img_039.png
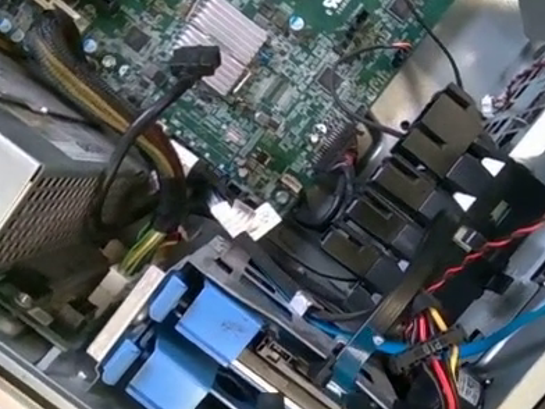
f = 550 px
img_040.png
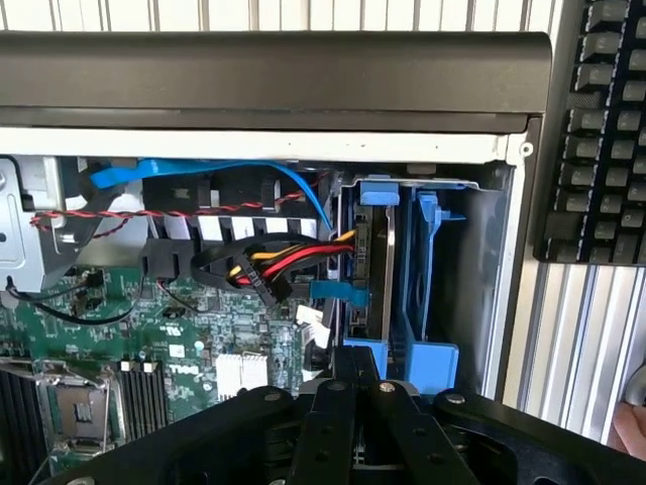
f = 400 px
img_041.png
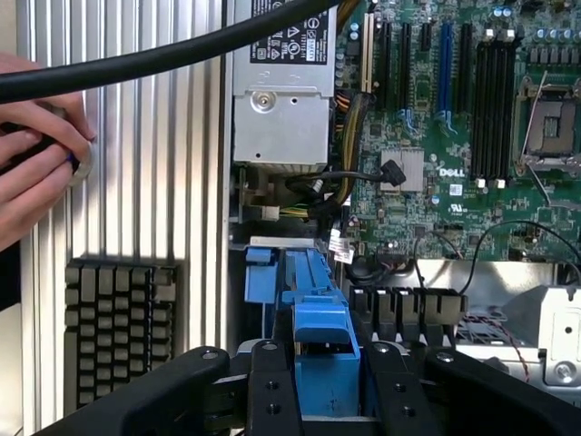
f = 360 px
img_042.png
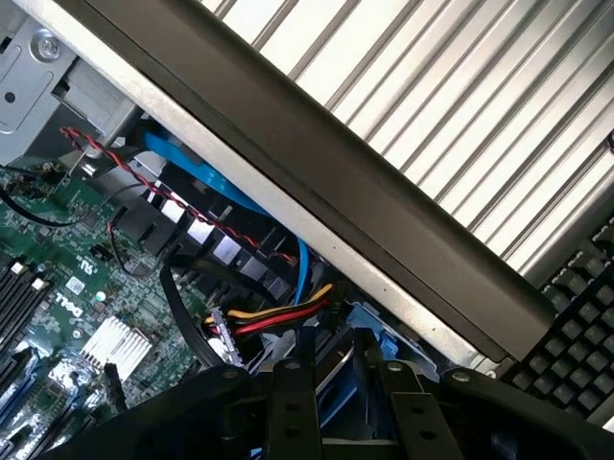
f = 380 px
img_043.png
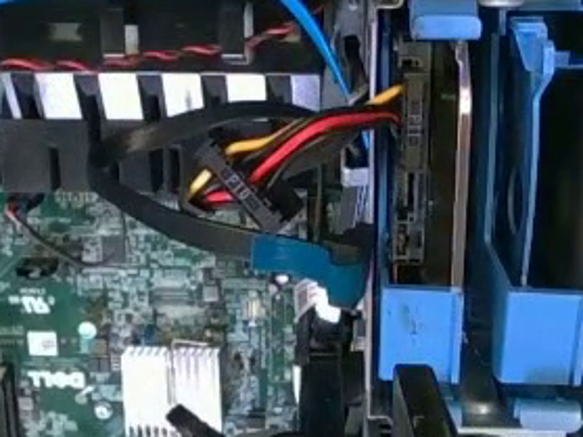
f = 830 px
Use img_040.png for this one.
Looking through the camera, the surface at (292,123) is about 154 mm away.
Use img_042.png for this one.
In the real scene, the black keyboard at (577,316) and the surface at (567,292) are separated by 20 mm, point to point.
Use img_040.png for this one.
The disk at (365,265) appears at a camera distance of 182 mm.
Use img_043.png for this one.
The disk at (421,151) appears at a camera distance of 208 mm.
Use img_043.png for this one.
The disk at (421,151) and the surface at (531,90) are 39 mm apart.
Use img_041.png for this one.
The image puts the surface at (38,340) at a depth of 425 mm.
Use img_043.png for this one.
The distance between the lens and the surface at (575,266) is 256 mm.
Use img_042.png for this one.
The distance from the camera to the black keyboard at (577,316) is 306 mm.
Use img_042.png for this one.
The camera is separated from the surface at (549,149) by 326 mm.
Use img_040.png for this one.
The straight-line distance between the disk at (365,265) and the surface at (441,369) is 62 mm.
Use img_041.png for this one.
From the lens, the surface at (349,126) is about 299 mm away.
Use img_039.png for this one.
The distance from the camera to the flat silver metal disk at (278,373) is 211 mm.
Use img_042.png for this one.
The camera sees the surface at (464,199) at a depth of 333 mm.
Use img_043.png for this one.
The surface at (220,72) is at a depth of 257 mm.
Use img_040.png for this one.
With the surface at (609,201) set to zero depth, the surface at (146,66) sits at -131 mm.
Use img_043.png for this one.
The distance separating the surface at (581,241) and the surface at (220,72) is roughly 124 mm.
